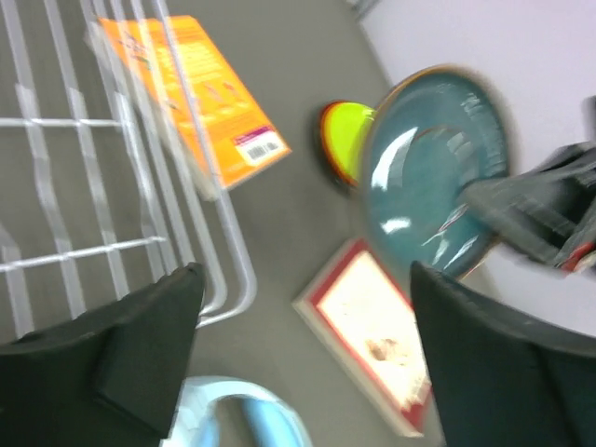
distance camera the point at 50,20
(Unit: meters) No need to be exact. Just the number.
0.34
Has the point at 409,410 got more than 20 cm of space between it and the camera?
yep
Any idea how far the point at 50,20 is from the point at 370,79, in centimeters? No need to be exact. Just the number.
47
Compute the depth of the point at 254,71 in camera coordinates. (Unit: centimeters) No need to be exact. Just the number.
47
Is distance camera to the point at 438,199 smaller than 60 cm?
yep
